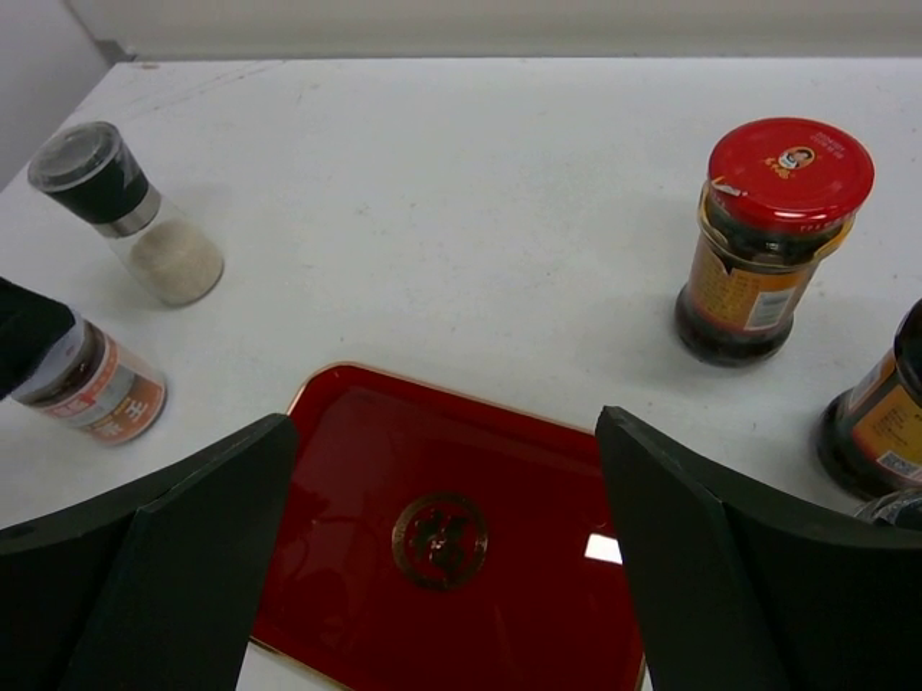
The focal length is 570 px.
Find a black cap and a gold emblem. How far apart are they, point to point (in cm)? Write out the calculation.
Black cap: pixel (84, 166), depth ≈ 34.9 cm
Gold emblem: pixel (440, 531), depth ≈ 32.4 cm
Difference in the image plane ≈ 31.2 cm
Depth difference = 34.9 − 32.4 = 2.5 cm
Straight-line distance = √(difference in the image plane² + depth difference²) = √(31.2² + 2.5²) = 31.3 cm
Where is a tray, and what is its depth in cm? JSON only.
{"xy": [430, 569], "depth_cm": 31.4}
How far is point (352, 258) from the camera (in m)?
0.446
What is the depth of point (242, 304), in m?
0.442
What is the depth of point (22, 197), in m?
0.576
